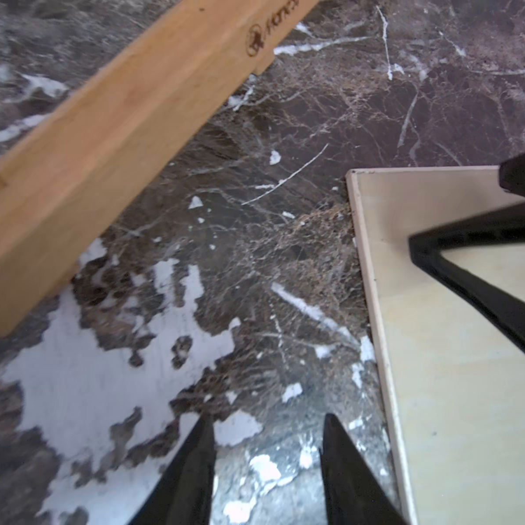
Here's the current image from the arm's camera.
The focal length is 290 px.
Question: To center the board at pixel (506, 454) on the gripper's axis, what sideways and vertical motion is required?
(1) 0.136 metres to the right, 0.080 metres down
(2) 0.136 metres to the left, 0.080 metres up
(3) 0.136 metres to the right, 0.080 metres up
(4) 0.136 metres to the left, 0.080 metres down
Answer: (1)

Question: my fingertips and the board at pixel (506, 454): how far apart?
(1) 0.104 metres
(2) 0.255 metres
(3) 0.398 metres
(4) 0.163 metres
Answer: (4)

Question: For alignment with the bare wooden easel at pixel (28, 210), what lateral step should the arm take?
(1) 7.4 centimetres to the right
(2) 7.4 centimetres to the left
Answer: (2)

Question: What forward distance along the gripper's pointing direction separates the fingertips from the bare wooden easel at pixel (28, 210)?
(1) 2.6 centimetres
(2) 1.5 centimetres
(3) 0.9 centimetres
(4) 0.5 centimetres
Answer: (1)

